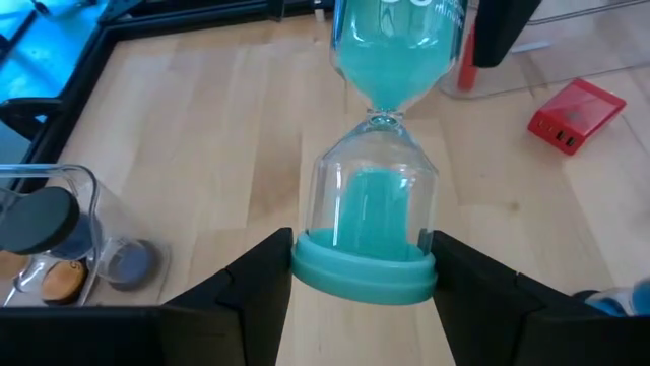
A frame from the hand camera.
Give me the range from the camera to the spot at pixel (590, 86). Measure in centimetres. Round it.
Approximately 29 centimetres.

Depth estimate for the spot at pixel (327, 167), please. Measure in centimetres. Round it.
I'd say 9 centimetres.

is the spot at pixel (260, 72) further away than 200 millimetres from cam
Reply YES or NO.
YES.

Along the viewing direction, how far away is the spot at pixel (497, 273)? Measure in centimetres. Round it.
Roughly 7 centimetres from the viewpoint.

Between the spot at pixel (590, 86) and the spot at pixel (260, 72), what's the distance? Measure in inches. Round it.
It comes to 13 inches.

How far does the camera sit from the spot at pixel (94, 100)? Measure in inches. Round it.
It's roughly 17 inches from the lens.

